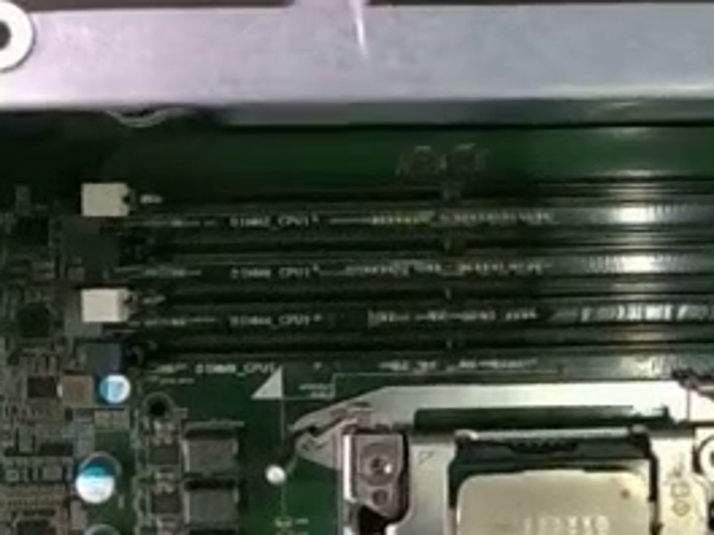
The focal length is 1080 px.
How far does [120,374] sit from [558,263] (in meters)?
0.092

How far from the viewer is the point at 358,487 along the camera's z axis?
0.728 ft

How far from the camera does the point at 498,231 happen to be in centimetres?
22.7

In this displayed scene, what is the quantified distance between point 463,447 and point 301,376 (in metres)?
0.036

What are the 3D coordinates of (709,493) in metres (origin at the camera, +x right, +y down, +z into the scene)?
(0.071, 0.046, 0.232)

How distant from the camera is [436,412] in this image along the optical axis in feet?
0.746

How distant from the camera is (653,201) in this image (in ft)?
0.755

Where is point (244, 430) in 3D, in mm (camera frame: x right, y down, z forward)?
(-24, 34, 224)

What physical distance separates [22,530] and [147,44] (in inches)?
6.73

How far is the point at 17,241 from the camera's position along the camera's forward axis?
216 mm

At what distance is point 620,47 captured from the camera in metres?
0.076

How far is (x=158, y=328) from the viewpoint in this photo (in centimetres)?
21.7

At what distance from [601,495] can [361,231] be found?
0.234 ft

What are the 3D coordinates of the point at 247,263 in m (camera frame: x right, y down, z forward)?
(-0.023, -0.001, 0.220)

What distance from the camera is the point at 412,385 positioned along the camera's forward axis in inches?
8.94

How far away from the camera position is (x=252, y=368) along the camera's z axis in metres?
0.223

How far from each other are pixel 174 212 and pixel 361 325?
4.5 cm

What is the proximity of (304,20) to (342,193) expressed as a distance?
0.490 ft
